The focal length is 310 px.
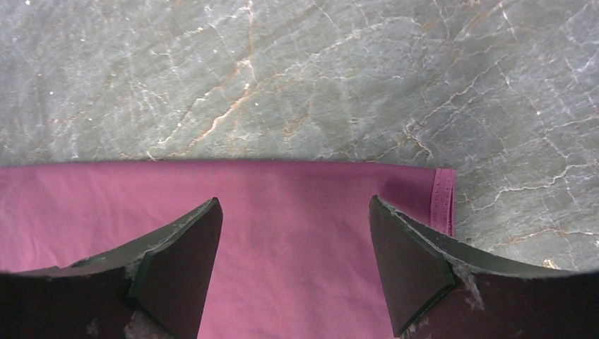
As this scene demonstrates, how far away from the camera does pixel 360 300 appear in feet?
0.576

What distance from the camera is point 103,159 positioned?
26.2cm

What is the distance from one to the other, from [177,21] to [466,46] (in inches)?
7.63

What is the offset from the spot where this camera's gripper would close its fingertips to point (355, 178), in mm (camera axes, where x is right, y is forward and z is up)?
(34, 25, 12)

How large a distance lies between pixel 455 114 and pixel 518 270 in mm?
107

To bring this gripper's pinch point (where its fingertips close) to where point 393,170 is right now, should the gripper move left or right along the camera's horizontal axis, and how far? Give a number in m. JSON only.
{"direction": "right", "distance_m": 0.053}

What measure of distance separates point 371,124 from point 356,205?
4.6cm

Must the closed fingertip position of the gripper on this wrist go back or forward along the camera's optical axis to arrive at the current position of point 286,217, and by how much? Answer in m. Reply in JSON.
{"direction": "forward", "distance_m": 0.043}

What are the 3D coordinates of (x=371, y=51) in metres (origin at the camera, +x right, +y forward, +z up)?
(0.041, 0.169, 0.066)

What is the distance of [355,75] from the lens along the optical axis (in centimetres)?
17.3

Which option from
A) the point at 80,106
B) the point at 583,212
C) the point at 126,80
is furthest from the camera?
the point at 80,106

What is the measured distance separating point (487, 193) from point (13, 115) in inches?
16.84

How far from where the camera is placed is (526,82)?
0.465ft

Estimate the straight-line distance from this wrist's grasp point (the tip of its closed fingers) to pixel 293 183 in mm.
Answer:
42

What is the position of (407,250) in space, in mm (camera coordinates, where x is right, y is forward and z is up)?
(35, 98, -26)

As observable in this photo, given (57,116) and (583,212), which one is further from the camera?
(57,116)

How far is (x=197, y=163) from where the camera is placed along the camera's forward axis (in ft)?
0.723

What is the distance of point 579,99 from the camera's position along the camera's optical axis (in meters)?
0.134

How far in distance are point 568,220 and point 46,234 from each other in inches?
15.96

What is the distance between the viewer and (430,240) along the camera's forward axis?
9.3 cm

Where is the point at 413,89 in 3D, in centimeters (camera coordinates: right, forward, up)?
(6.1, 16.1, 4.3)

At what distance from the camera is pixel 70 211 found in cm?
28.2

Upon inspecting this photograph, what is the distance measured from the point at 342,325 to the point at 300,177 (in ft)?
0.300

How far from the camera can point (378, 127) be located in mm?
169

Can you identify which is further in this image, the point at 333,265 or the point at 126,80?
the point at 126,80

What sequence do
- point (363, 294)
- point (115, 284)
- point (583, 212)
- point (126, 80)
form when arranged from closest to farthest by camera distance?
point (115, 284) → point (583, 212) → point (363, 294) → point (126, 80)

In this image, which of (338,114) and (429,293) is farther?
(338,114)
